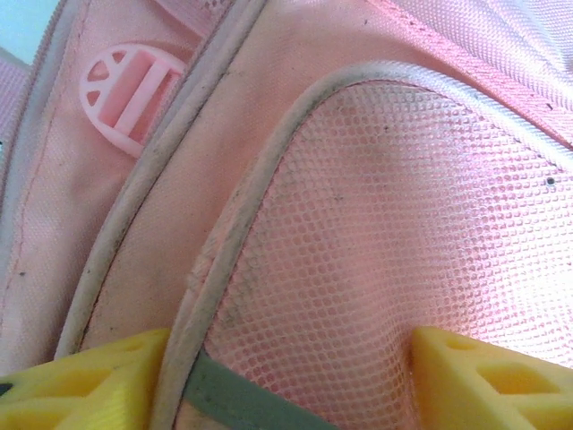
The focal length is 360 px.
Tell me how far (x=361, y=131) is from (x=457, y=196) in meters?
0.032

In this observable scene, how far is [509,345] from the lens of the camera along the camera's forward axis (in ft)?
0.313

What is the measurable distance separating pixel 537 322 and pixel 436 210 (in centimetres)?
4.5

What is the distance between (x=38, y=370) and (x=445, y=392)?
8.5 centimetres

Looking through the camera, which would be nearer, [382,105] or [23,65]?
[382,105]

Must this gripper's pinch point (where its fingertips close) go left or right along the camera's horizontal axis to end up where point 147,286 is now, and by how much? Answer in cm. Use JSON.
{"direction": "left", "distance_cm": 3.7}

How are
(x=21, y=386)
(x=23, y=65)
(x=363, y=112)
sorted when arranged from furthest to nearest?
(x=23, y=65)
(x=363, y=112)
(x=21, y=386)

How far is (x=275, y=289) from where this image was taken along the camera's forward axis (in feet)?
0.260

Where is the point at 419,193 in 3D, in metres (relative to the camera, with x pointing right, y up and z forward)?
(0.035, 0.006, 0.091)

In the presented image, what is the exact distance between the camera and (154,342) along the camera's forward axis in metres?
0.081

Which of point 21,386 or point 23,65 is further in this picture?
point 23,65

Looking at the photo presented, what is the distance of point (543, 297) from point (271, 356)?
0.266 ft

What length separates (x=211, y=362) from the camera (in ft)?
0.239

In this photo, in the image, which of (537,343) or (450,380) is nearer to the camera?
(450,380)

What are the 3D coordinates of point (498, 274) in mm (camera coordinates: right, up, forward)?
(58, -16, 96)

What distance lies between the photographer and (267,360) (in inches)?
3.03

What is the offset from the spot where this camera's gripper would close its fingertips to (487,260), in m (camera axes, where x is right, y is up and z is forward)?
(0.053, 0.023, 0.001)

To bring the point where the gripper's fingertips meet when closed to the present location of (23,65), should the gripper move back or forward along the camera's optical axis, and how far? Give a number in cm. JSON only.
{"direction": "forward", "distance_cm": 2.7}

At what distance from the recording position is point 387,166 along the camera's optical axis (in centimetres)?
8.9

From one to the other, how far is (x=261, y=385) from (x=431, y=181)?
0.065m

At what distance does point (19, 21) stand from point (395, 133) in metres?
0.130

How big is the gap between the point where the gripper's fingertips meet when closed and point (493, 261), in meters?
0.060

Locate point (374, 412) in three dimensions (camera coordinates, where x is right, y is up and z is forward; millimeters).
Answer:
(20, -44, 79)

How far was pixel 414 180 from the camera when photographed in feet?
0.298

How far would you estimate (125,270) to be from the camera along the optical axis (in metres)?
0.091

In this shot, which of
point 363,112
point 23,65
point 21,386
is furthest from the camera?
point 23,65

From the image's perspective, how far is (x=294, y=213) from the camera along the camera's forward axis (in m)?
0.082
